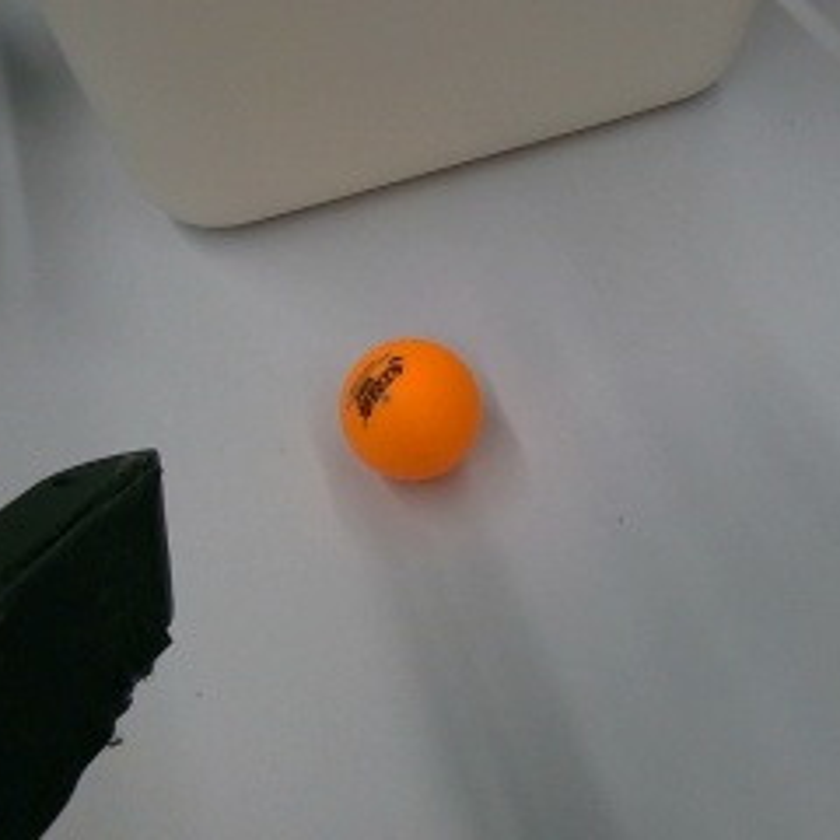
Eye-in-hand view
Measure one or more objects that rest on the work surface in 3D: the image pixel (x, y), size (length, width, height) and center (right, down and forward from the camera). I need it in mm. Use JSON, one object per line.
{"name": "orange ping pong ball", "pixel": [411, 411], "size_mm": [35, 33, 38], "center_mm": [-2, 3, 217]}

